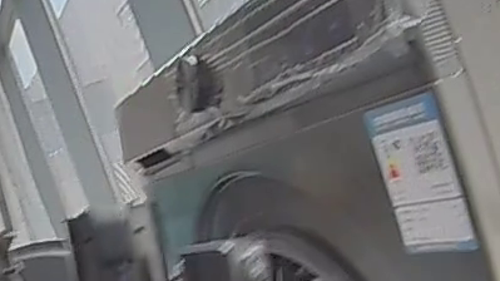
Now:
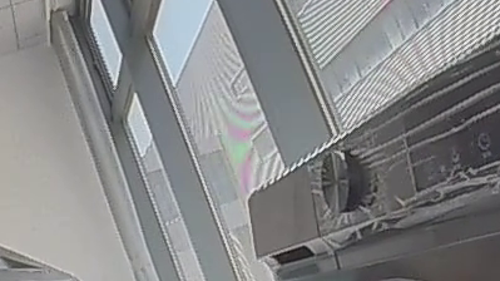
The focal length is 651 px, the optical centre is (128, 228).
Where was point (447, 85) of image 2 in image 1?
out of view
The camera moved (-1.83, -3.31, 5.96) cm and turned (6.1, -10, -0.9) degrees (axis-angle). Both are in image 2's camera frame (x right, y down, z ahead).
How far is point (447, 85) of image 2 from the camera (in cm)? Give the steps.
Same point in image 1: out of view, so can't triangulate
Depth: about 43.9 cm
